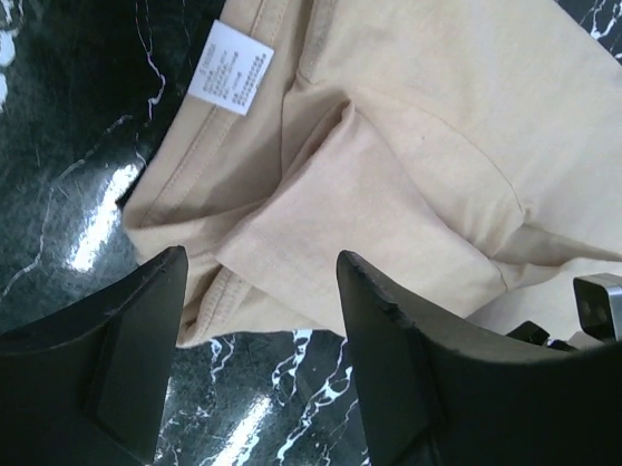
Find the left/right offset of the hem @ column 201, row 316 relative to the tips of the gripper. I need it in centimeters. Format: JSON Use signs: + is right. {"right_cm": -3}
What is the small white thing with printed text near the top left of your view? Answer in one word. Label
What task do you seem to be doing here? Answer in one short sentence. I seem to be handling or folding a piece of clothing.
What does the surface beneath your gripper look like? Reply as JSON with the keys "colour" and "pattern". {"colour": "black", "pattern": "white marble veins"}
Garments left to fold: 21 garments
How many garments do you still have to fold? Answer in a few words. 21 garments
